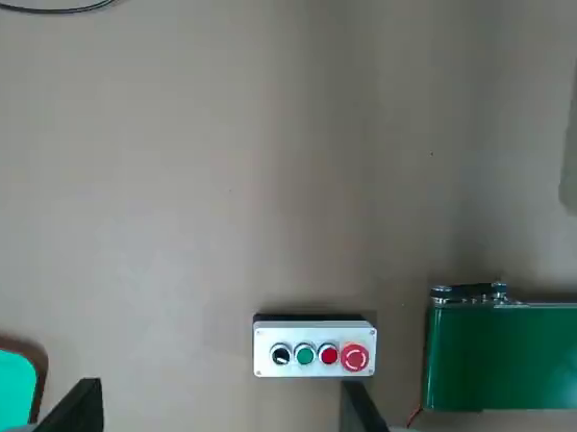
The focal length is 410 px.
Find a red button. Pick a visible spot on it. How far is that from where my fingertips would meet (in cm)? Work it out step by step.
Where the fingertips would meet: pixel (224, 386), depth ≈ 15.6 cm
Red button: pixel (355, 354), depth ≈ 54.6 cm
Ahead = object depth - fingertip depth = 54.6 - 15.6 = 39.0 cm
Right of the fingertips ≈ 15.7 cm
Down from the fingertips ≈ 8.3 cm
Straight-line distance = √(ahead² + right² + down²) = √(39.0² + 15.7² + 8.3²) = 42.9 cm
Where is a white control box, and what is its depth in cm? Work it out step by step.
Location: (291, 348)
Opposite edges: (253, 346), (375, 346)
Apparent size = 375 - 253 = 122 px
Real size ≈ 16.9 cm
Distance from the camera = focal length × real size / apparent size = 410 × 16.9 / 122 = 56.8 cm
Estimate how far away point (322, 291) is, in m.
0.62
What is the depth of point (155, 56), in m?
0.56
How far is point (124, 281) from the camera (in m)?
0.61
